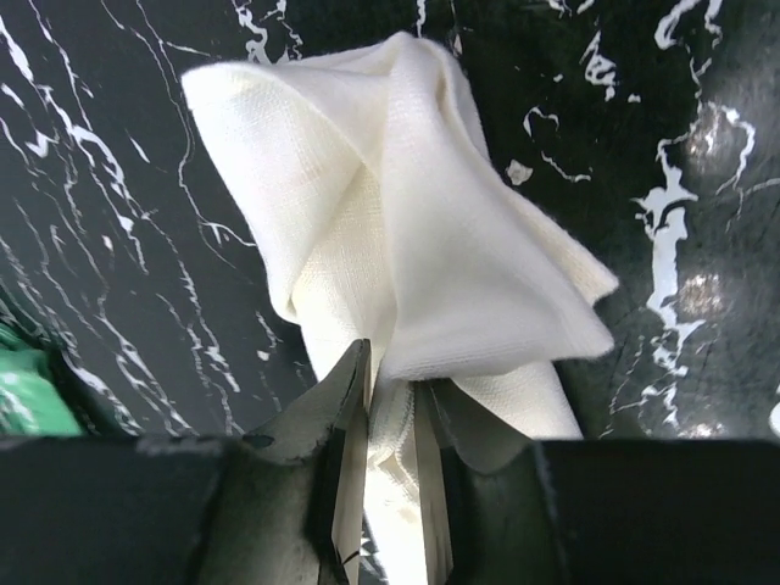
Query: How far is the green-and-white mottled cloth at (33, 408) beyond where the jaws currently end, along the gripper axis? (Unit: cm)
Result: 6.6 cm
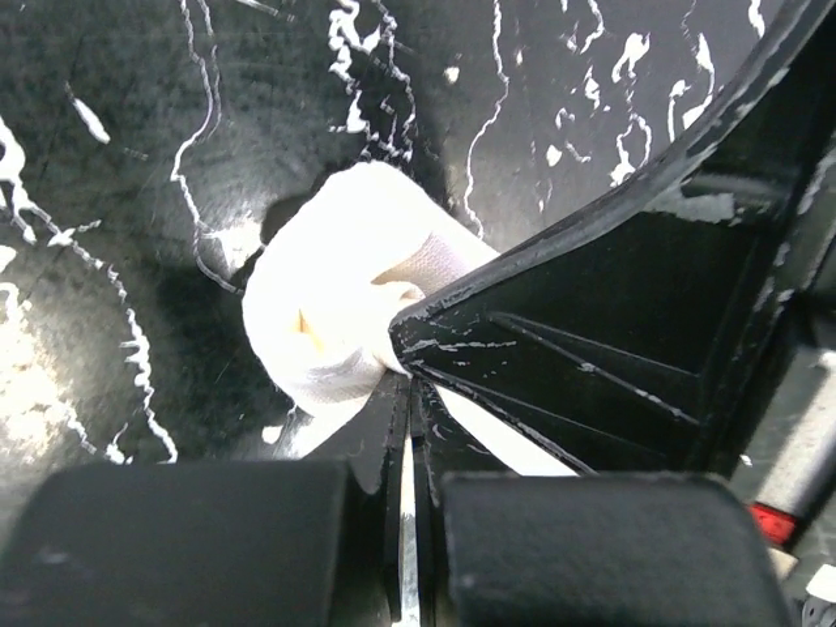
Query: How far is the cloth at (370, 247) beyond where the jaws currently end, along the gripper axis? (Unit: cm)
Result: 2.5 cm
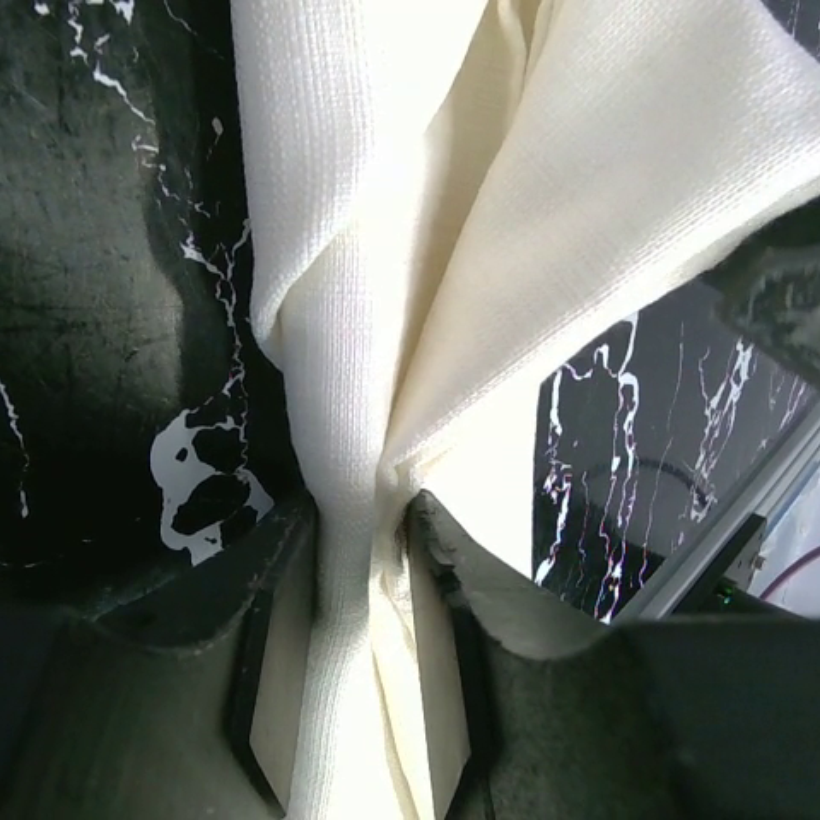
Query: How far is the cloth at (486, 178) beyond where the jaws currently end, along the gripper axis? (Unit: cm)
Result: 4.2 cm
